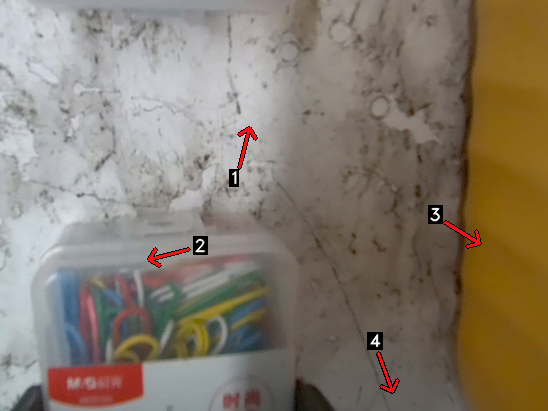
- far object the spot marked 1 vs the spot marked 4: the spot marked 4
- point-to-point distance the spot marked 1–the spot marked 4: 0.086 m
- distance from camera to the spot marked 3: 0.122 m
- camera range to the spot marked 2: 0.083 m
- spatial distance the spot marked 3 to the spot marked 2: 0.081 m
